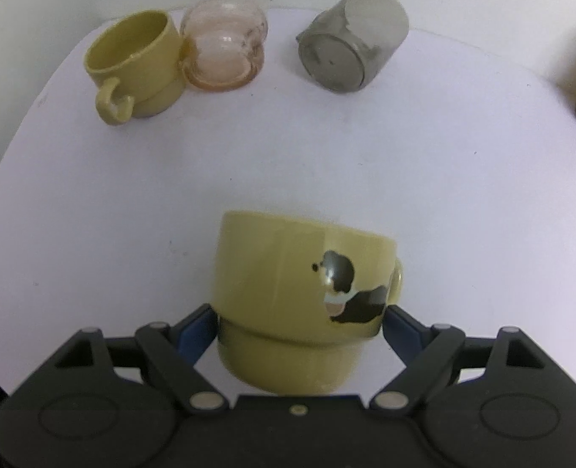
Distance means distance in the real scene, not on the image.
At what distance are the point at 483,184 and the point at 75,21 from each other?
1.974 feet

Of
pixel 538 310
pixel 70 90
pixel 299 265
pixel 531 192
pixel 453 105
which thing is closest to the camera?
pixel 299 265

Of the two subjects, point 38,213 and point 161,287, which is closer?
point 161,287

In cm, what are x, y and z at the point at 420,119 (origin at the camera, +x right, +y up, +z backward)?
(12.1, 10.7, -25.8)

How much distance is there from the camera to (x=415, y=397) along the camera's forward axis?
0.055 metres

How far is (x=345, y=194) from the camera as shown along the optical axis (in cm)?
23.3

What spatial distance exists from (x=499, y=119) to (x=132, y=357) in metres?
0.355

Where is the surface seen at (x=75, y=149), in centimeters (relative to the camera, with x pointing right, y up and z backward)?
(-22.7, 9.1, -27.3)

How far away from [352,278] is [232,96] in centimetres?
24.1

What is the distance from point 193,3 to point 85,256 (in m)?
0.339

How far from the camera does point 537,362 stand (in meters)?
0.061

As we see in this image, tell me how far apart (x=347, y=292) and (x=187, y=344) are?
2.26 inches

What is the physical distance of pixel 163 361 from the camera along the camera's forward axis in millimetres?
71

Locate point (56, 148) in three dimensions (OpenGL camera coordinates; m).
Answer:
(-0.265, 0.099, -0.279)

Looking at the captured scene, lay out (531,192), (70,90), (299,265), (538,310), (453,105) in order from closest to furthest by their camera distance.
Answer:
(299,265) < (538,310) < (531,192) < (453,105) < (70,90)

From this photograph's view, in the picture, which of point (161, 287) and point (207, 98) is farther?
point (207, 98)

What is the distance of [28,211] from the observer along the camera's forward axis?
0.251 metres

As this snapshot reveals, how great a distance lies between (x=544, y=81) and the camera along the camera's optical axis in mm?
275

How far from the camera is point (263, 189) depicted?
0.238m

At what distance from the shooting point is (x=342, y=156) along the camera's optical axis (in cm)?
24.6

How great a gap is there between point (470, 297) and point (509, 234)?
69 mm

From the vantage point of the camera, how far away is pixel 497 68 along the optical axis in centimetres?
29.0

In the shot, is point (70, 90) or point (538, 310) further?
point (70, 90)
